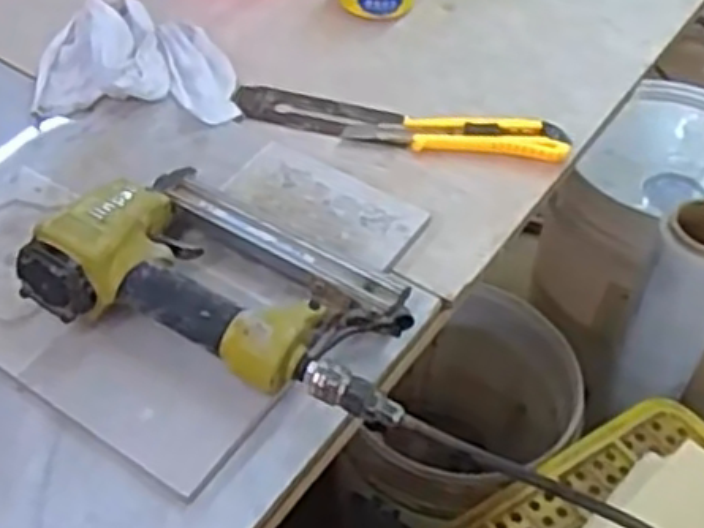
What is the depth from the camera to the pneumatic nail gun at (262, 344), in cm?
66.1
